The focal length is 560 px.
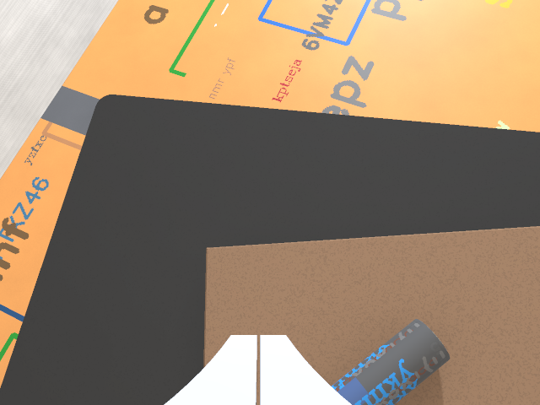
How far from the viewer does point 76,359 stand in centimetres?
34.3

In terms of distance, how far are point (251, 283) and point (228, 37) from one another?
223 millimetres

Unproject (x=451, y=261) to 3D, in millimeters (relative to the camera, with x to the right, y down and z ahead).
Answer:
(84, 27, 258)

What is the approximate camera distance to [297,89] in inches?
15.53

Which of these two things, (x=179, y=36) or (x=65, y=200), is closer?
(x=65, y=200)

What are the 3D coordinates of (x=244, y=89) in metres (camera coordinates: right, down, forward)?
(-0.018, -0.080, 0.400)

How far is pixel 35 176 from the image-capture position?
1.301 feet

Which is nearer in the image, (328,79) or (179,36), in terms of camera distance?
(328,79)

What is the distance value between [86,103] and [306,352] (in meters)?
0.263

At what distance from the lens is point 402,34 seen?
400 mm

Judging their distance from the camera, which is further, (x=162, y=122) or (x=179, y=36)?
(x=179, y=36)

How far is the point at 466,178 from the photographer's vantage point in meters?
0.352

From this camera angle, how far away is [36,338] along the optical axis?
35.1cm

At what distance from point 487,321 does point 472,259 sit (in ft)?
0.094

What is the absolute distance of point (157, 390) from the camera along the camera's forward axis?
32.9cm

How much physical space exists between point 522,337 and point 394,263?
0.062 metres

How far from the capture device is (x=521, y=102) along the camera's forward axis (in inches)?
14.45

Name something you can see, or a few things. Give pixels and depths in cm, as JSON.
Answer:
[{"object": "battery", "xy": [394, 367], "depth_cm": 22.5}]
